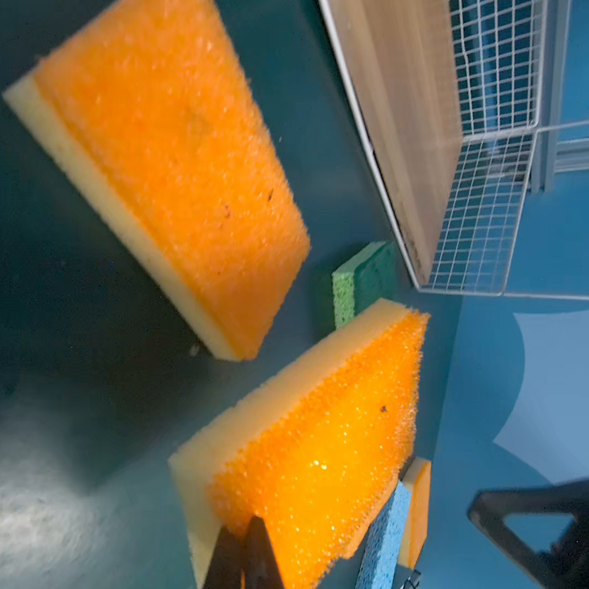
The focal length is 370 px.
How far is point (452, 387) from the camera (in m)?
0.63
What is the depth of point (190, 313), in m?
0.14
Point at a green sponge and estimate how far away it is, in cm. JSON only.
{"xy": [363, 279], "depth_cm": 24.2}
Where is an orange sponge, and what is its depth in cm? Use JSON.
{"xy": [297, 460], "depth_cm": 10.4}
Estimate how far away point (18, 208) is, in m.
0.10
